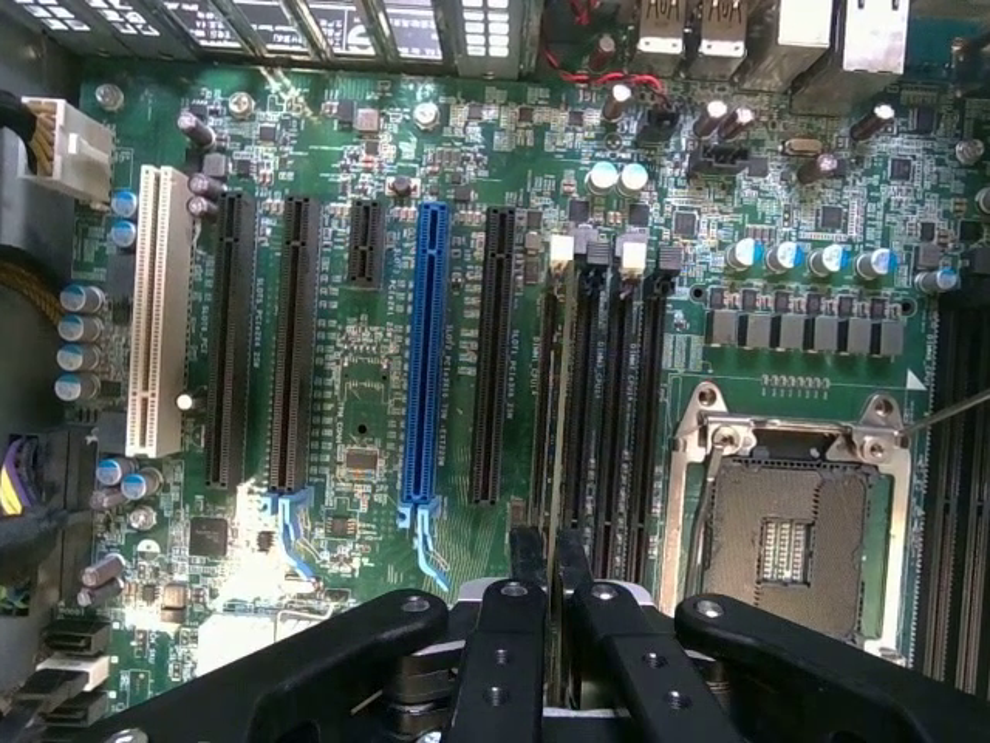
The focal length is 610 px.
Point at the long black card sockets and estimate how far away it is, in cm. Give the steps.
Location: (492, 356)
Endpoints: (483, 502), (502, 208)
Apparent span = √((502 − 483)² + (502 − 208)²) = 295 px
Real span ≈ 8.9 cm
Depth = focal length × real span / apparent span = 610 × 8.9 / 295 = 18.4 cm
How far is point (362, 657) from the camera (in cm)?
9.1
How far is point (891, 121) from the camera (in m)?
0.187
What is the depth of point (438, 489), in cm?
19.1
